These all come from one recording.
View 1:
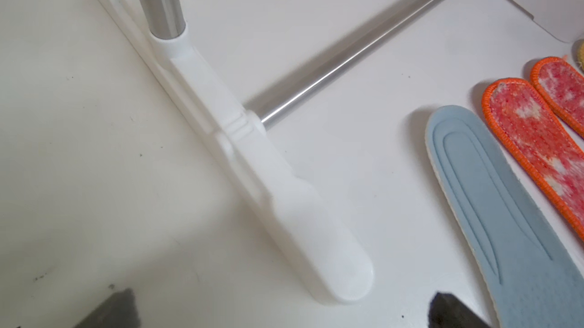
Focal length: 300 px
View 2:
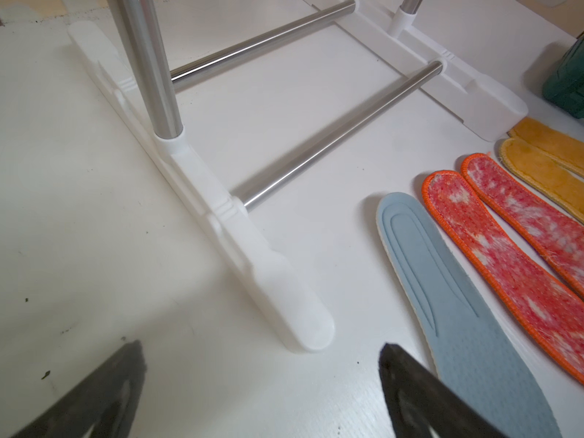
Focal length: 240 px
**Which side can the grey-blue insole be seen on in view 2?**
right

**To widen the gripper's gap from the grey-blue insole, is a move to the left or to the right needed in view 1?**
left

